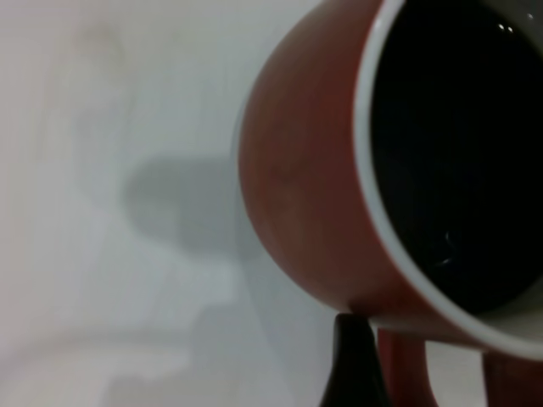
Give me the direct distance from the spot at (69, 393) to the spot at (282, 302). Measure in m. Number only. 0.081
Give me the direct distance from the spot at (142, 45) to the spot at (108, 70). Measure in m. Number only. 0.015
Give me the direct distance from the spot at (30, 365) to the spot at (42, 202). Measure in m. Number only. 0.056
